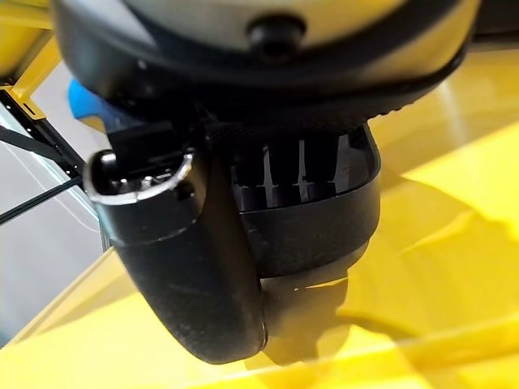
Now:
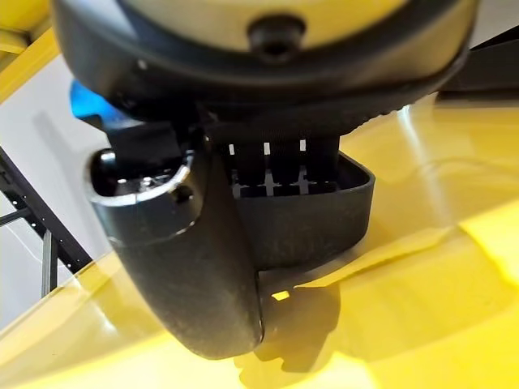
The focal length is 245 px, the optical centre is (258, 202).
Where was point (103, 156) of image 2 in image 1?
on the gripper
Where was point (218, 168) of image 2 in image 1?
on the gripper
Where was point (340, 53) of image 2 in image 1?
on the gripper
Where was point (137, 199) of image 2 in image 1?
on the gripper
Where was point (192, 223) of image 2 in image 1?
on the gripper
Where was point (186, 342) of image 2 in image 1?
on the gripper
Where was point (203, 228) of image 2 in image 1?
on the gripper
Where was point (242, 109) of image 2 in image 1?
on the gripper
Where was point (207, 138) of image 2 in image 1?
on the gripper
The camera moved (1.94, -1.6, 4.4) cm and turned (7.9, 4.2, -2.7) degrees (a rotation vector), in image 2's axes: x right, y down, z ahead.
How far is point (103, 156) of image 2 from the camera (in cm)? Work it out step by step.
Same point in image 1: it moves with the camera, so can't triangulate
Depth ~ 5.5 cm
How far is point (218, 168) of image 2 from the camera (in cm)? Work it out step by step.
Same point in image 1: it moves with the camera, so can't triangulate
Depth ~ 6.3 cm
